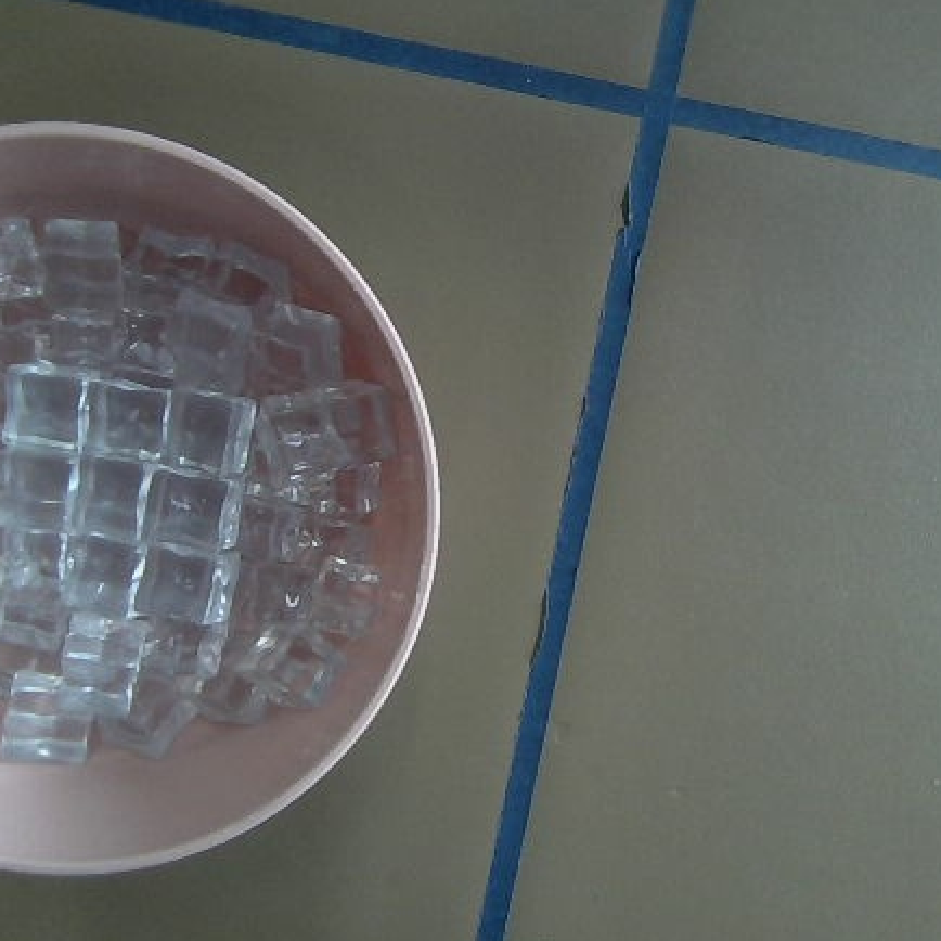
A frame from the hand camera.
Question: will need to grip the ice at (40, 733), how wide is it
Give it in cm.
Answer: approx. 2.5cm

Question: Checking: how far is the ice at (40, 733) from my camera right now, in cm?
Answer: approx. 31.3cm

